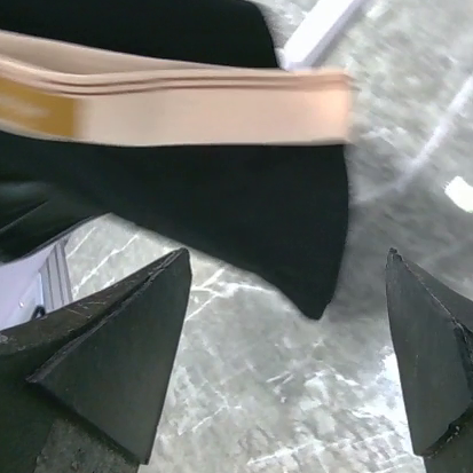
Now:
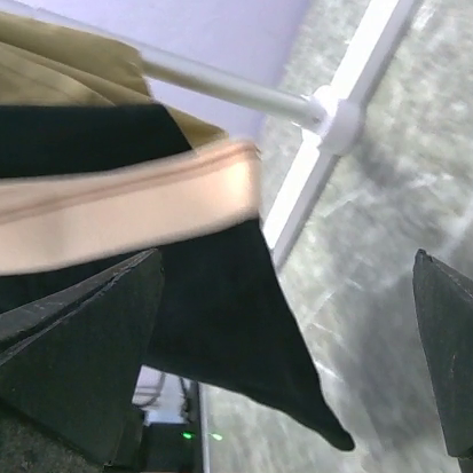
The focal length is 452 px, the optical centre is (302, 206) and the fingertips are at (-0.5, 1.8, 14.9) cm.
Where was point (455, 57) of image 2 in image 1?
[408, 43]
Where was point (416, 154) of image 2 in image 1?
[370, 113]
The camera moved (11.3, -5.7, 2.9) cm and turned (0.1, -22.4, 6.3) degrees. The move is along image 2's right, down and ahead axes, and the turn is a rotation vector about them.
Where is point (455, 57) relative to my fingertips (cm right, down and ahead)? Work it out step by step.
In image 1: (408, 43)
Lens distortion: small
Corrected for the turn = (408, 43) rotated by (-0.1, 22.4, -6.3) degrees = (601, -10)
Shift in x = 601 - 455 = 146 px
Pixels from centre = 601 - 302 = 299 px
Depth = (focal length * move right - pixels from centre * move ahead) / shift = (452 * 11.3 - 299 * 2.9) / 146 = (5107.6 - 867.1) / 146 = 4240.5 / 146 = 29.0 cm
Right of the camera = (x - centre x) * depth / focal length = (455 - 302) * 29.0 / 452 = 9.8 cm
Down from the camera = (y - centre y) * depth / focal length = (57 - 206) * 29.0 / 452 = -9.6 cm
Offset = (right, down, depth) - fingertips = (9.8, -9.6, 29.0) - (-0.5, 1.8, 14.9) = (10.3, -11.4, 14.1) cm
Between the fingers? no
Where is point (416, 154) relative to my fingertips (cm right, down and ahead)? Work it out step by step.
In image 1: (370, 113)
Lens distortion: small
Corrected for the turn = (370, 113) rotated by (-0.1, 22.4, -6.3) degrees = (559, 82)
Shift in x = 559 - 416 = 143 px
Pixels from centre = 559 - 302 = 257 px
Depth = (focal length * move right - pixels from centre * move ahead) / shift = (452 * 11.3 - 257 * 2.9) / 143 = (5107.6 - 745.3) / 143 = 4362.3 / 143 = 30.5 cm
Right of the camera = (x - centre x) * depth / focal length = (416 - 302) * 30.5 / 452 = 7.7 cm
Down from the camera = (y - centre y) * depth / focal length = (154 - 206) * 30.5 / 452 = -3.5 cm
Offset = (right, down, depth) - fingertips = (7.7, -3.5, 30.5) - (-0.5, 1.8, 14.9) = (8.2, -5.3, 15.6) cm
Between the fingers? no
